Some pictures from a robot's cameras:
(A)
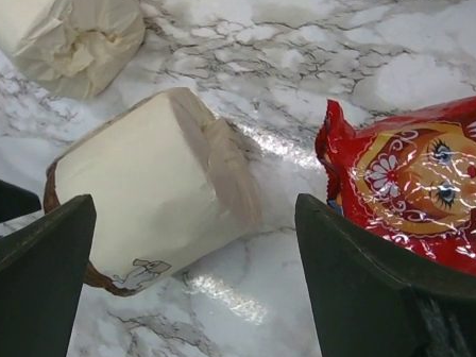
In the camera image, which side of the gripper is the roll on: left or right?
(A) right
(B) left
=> B
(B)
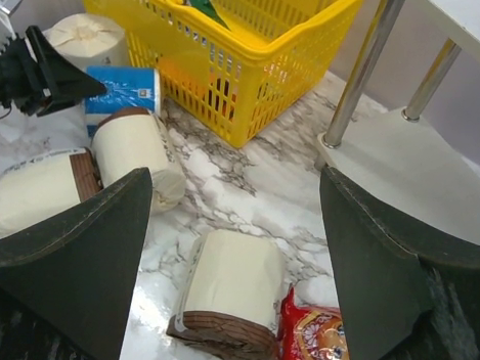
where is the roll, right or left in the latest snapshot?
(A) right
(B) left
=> B
